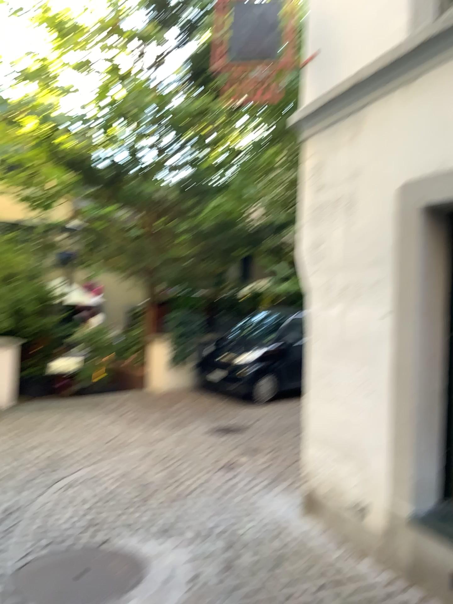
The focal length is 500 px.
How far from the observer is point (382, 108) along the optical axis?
3021 millimetres

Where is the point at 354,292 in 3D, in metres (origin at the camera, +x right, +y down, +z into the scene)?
(0.82, -0.02, 3.22)

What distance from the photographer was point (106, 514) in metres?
3.53

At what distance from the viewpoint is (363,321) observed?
3.11 m

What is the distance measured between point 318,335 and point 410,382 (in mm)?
944

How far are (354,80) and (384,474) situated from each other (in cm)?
240

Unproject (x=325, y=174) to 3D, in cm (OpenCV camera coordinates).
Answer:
(71, -86, 357)

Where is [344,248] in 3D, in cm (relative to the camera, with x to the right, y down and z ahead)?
(79, -31, 333)

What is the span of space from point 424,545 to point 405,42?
8.64 feet

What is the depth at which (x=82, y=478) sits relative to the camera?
424 cm

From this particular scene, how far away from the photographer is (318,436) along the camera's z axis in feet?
11.6

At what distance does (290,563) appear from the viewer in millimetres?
2781

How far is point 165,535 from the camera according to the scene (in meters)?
3.19

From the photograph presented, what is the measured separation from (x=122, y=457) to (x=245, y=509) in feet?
5.44

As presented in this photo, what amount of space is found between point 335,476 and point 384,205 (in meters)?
1.78

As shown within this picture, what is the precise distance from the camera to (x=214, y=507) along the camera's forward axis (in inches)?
143

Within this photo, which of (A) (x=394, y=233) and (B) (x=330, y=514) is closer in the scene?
(A) (x=394, y=233)

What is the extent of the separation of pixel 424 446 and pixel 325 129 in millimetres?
2196

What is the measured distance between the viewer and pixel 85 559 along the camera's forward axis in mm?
2898
